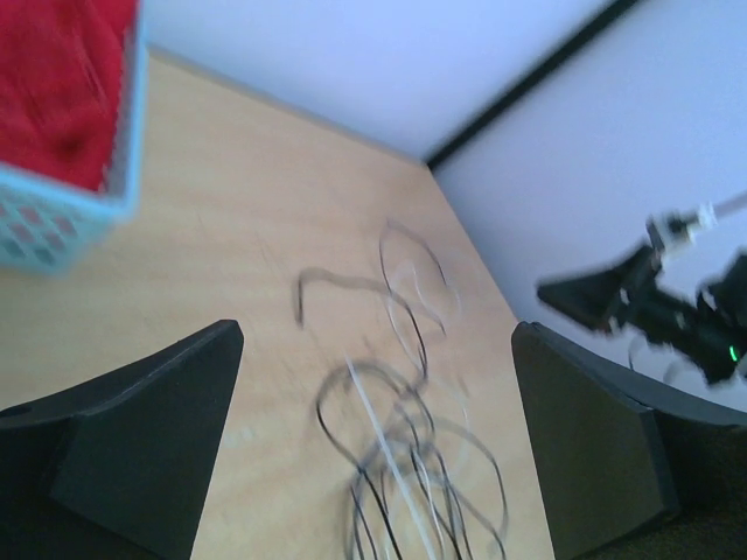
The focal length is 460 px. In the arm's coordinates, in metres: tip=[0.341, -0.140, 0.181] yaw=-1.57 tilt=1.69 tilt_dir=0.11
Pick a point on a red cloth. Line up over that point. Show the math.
Red cloth: at (61, 46)
Where the gripper would land: (127, 506)
Gap right in the image: about -0.162 m
Gap up in the image: about 0.201 m
Image right, in the arm's axes = (cos(yaw), sin(yaw)) = (cos(-1.57), sin(-1.57)) = (0.001, -1.000)
Image up, in the arm's axes = (-sin(yaw), cos(yaw)) = (1.000, 0.001)
Move = gap right * image right + gap up * image up = -0.162 * (0.001, -1.000) + 0.201 * (1.000, 0.001) = (0.201, 0.162) m
Goal = tip + move = (0.341, -0.140) + (0.201, 0.162) = (0.542, 0.022) m
Length of the move = sqrt(0.201^2 + 0.162^2) = 0.258 m
Lined up to begin with (within 0.02 m)? 0.258 >= 0.02, so no
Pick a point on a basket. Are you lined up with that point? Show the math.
Basket: at (53, 221)
Where the gripper would land: (127, 506)
Gap right in the image: about -0.104 m
Gap up in the image: about 0.090 m
Image right, in the arm's axes = (cos(yaw), sin(yaw)) = (cos(-1.57), sin(-1.57)) = (0.001, -1.000)
Image up, in the arm's axes = (-sin(yaw), cos(yaw)) = (1.000, 0.001)
Move = gap right * image right + gap up * image up = -0.104 * (0.001, -1.000) + 0.090 * (1.000, 0.001) = (0.090, 0.104) m
Goal = tip + move = (0.341, -0.140) + (0.090, 0.104) = (0.431, -0.036) m
Length of the move = sqrt(0.090^2 + 0.104^2) = 0.138 m
Lined up (within 0.02 m)? 0.138 >= 0.02, so no
